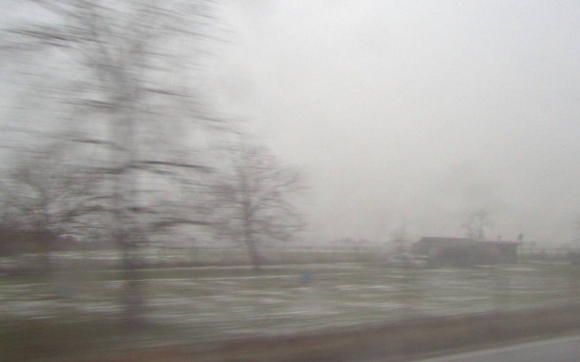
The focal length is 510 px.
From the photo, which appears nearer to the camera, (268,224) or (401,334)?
(401,334)

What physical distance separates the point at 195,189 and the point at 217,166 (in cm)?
124

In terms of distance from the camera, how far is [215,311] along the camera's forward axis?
54.7 feet

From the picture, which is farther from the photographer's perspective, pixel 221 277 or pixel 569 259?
pixel 221 277

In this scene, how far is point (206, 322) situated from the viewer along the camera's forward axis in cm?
1426

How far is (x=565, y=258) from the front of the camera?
16952 millimetres

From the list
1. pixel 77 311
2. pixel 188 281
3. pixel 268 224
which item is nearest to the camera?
pixel 77 311

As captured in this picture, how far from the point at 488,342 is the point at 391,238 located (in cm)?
4659

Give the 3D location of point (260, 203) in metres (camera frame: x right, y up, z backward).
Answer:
(-0.78, -0.55, -13.18)

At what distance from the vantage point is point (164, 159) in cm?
1467

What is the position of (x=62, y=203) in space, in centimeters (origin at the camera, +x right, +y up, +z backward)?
(-662, -61, -1440)

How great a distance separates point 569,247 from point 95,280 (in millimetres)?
15176

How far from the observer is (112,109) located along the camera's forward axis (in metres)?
13.8

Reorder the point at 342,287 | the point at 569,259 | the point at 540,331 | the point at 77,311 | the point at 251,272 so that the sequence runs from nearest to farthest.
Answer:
1. the point at 77,311
2. the point at 540,331
3. the point at 569,259
4. the point at 342,287
5. the point at 251,272

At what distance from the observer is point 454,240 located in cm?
5922

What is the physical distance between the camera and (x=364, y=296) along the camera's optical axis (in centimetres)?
2167

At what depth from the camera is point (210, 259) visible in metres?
50.0

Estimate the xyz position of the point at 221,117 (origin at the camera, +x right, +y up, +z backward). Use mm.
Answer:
(-2008, 1755, -14895)

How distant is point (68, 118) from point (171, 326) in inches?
227

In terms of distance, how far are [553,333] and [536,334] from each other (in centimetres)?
51

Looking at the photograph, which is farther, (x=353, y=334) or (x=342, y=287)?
(x=342, y=287)

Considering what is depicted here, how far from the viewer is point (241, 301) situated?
1946 centimetres

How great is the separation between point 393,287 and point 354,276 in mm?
6177
